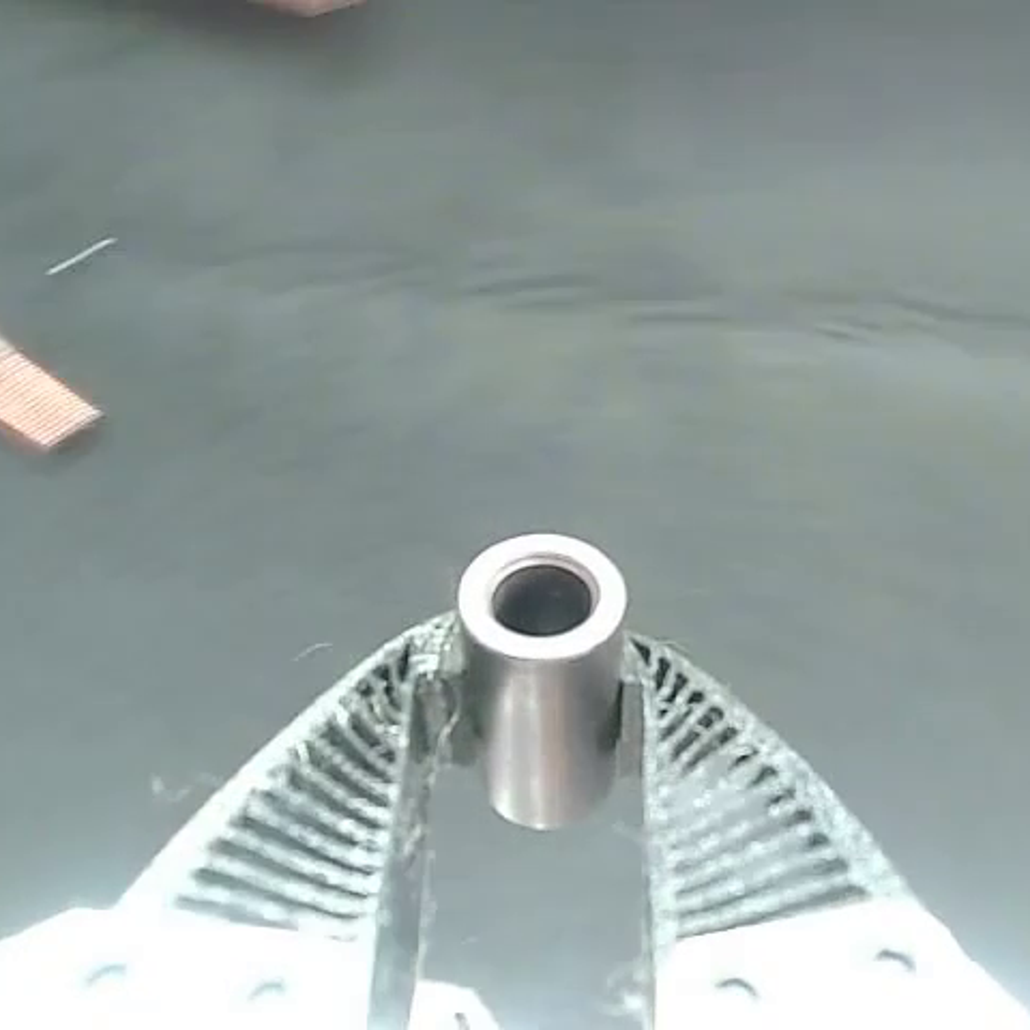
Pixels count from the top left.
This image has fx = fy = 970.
Looking at the grey metal cylindrical sleeve @ (x=541, y=687), how wide is it, in millimetres? Roughly is fine.
19 mm
